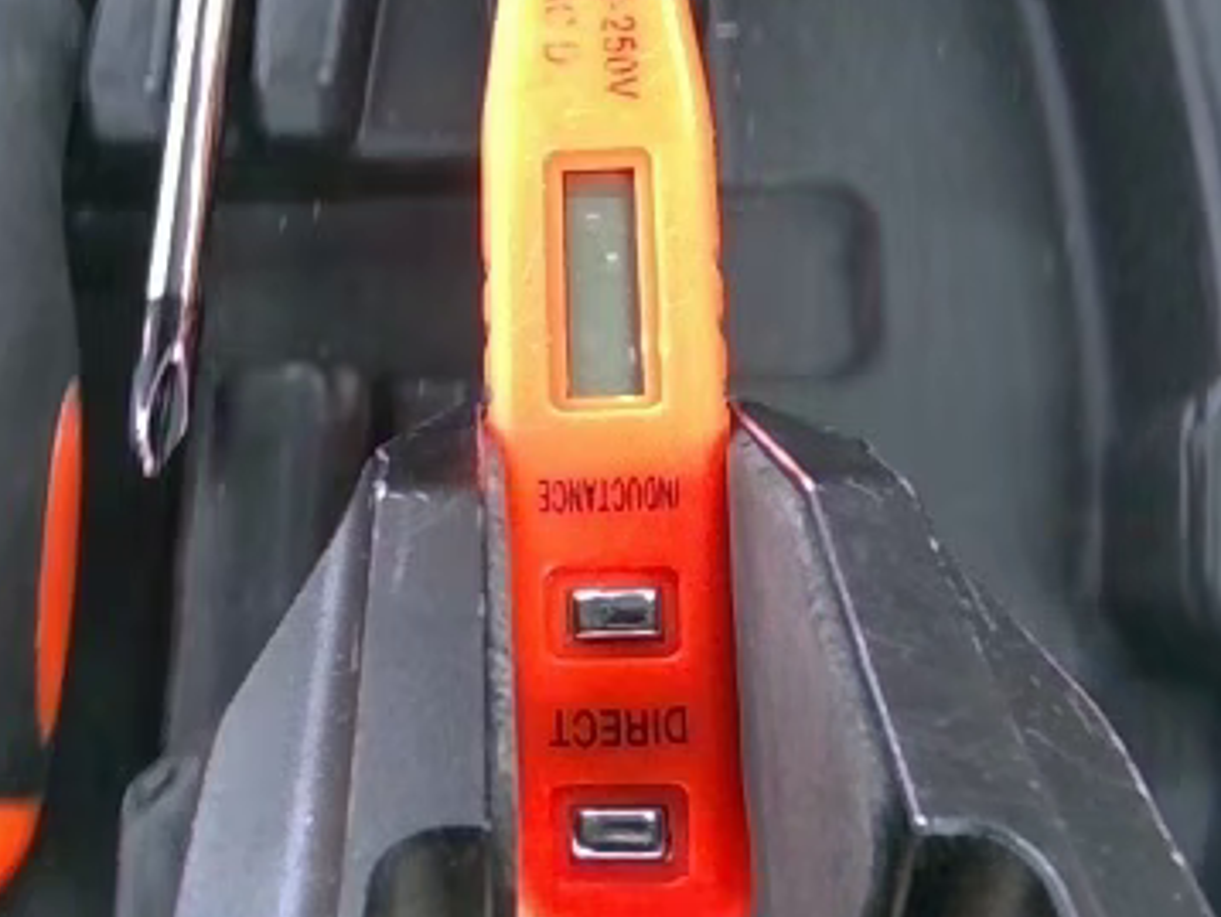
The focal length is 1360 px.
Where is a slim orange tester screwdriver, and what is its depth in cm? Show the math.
Position in the image: (608, 427)
Edge pixels: (488, 262), (716, 252)
Size in pixels = √((716 - 488)² + (262 - 252)²) = 228 px
True size ≈ 1.6 cm
Depth = focal length · true size / size in pixels = 1360 · 1.6 / 228 = 9.5 cm
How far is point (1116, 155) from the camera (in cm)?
11.8
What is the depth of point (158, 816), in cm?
10.1
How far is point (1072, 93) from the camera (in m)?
0.125
